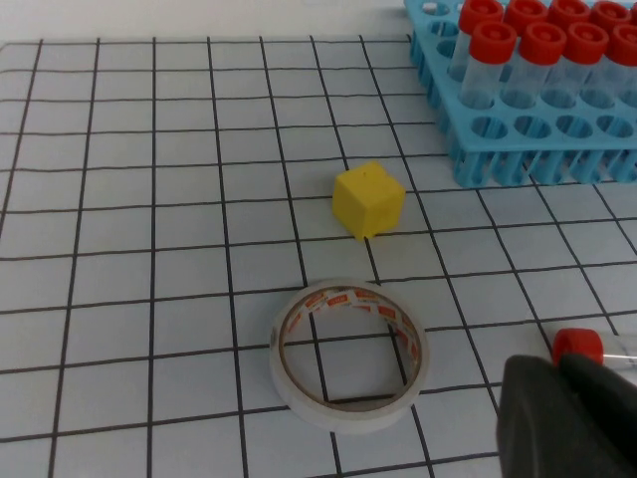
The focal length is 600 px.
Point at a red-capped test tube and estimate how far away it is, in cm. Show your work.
Pixel: (542, 42)
Opposite edges: (515, 58), (548, 72)
Size in the image = √((548 − 515)² + (72 − 58)²) = 36 px
Physical size ≈ 2.5 cm
Depth = focal length × physical size / size in the image = 600 × 2.5 / 36 = 41.7 cm
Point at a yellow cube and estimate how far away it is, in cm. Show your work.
Pixel: (368, 198)
Opposite edges: (334, 215), (400, 185)
Size in the image = √((400 − 334)² + (215 − 185)²) = 72 px
Physical size ≈ 5.4 cm
Depth = focal length × physical size / size in the image = 600 × 5.4 / 72 = 45.0 cm
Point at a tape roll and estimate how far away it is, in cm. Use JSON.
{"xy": [343, 293], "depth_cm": 38.4}
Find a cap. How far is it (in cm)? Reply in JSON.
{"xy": [571, 341], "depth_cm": 36.9}
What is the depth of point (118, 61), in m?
0.549
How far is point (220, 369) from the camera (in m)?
0.357
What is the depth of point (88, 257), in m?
0.402
